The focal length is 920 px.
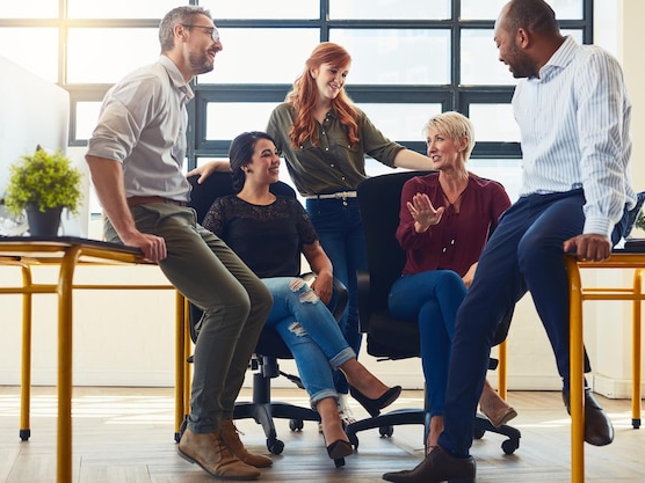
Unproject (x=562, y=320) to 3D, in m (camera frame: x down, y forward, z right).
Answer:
(0.19, 2.21, 0.57)

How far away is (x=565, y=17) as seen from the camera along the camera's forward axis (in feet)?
17.5

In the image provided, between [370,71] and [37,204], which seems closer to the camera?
[37,204]

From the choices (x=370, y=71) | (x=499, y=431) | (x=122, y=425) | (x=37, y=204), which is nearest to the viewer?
(x=37, y=204)

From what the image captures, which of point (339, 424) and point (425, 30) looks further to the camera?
point (425, 30)

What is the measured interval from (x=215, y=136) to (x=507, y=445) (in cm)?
286

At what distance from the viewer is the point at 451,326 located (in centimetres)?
270

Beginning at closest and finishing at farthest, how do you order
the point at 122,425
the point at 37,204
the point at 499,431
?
the point at 37,204
the point at 499,431
the point at 122,425

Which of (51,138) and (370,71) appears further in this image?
(370,71)

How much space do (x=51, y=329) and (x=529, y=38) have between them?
3.50 meters

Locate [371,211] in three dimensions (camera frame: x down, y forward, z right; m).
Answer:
(-0.10, 3.08, 0.16)

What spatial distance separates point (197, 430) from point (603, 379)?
9.80 ft

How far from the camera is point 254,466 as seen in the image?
109 inches

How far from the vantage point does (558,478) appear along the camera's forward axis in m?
2.63

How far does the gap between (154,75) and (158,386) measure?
2820 mm

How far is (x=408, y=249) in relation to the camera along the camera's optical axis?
2979mm

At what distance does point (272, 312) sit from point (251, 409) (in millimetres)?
468

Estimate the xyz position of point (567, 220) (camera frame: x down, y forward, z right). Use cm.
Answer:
(-5, 225, 60)

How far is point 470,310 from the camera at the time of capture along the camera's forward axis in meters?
2.39

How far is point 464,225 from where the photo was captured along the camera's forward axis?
120 inches

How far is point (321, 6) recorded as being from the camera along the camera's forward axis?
5273mm

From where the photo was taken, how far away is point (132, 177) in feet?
8.77

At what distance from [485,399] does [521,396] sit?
2127mm
